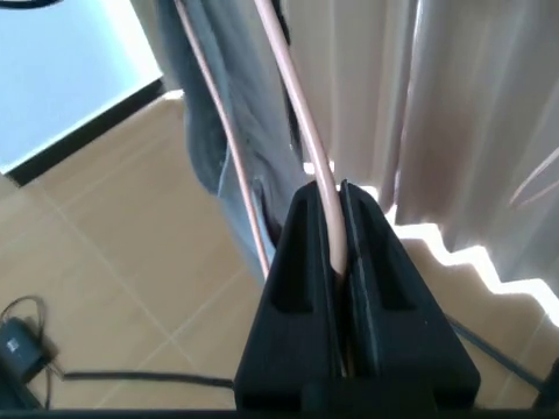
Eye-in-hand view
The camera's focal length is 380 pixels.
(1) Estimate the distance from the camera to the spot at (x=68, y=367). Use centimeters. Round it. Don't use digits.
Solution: one hundred twenty-three centimetres
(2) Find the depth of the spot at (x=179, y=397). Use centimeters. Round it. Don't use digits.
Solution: one hundred eleven centimetres
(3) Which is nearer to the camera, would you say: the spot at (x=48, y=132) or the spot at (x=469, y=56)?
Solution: the spot at (x=469, y=56)
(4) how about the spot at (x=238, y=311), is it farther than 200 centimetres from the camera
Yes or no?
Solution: no
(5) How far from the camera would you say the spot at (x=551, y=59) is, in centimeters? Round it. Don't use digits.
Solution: fifty-eight centimetres
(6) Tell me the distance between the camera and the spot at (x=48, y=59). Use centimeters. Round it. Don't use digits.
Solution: one hundred seventy-one centimetres
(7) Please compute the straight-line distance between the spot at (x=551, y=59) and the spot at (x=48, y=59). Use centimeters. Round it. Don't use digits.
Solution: one hundred eighty-nine centimetres
